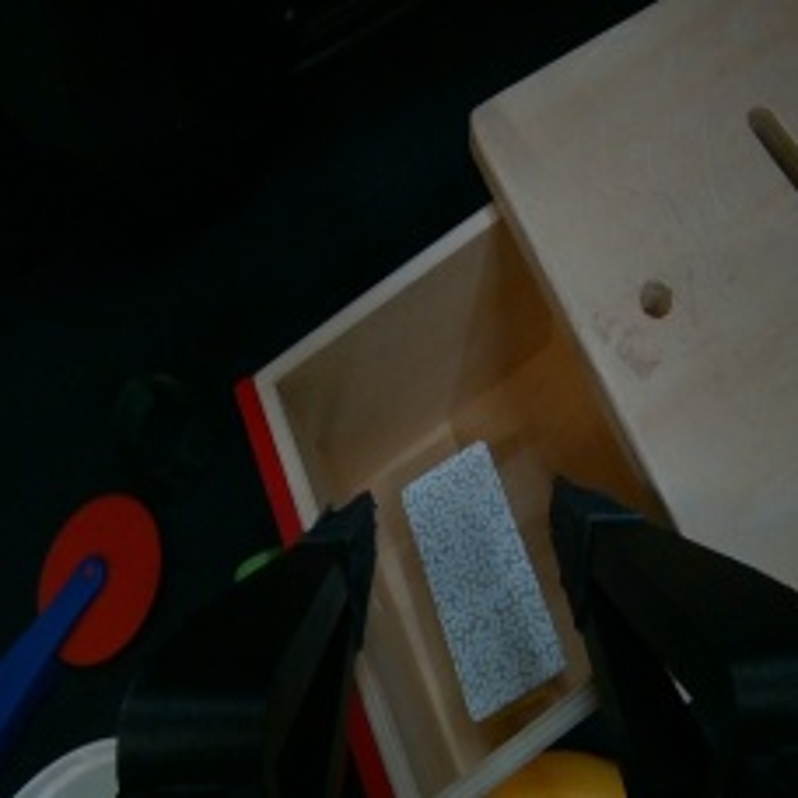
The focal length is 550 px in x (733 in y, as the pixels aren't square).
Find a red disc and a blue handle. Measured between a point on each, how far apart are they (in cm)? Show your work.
Red disc: at (110, 565), depth ≈ 25.2 cm
Blue handle: at (40, 649), depth ≈ 23.7 cm
Difference in the image plane ≈ 3.3 cm
Depth difference = 25.2 - 23.7 = 1.5 cm
Distance = √(difference in the image plane² + depth difference²) = √(3.3² + 1.5²) = 3.6 cm
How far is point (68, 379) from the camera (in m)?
0.289
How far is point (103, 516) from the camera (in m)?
0.259
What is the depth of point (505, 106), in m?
0.180
